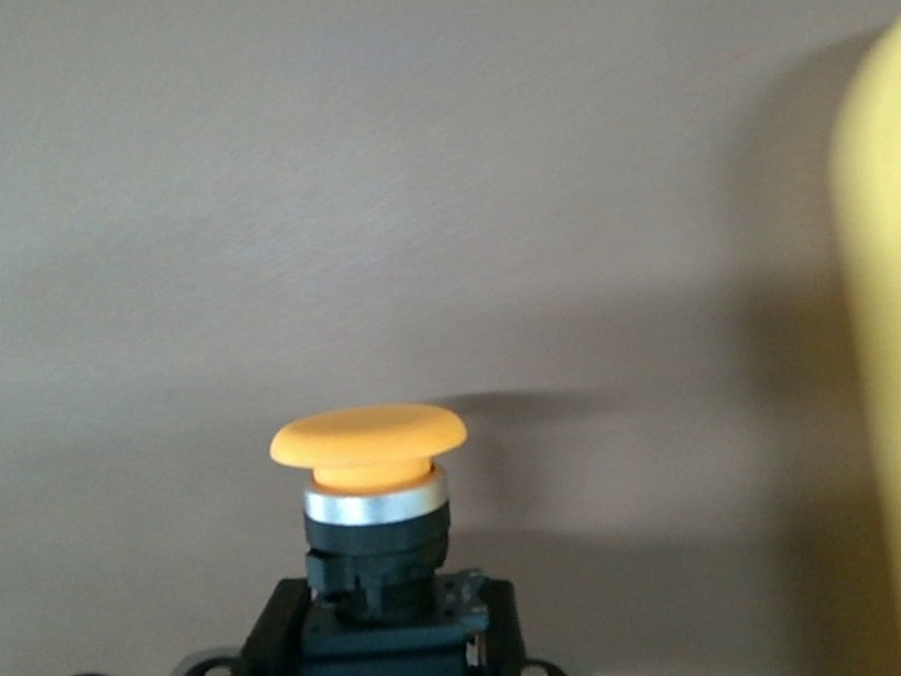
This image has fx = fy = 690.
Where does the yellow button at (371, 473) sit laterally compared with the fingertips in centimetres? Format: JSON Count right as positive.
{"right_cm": -0.3}
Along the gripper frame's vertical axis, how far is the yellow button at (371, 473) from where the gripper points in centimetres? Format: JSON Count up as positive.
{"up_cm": 4.3}
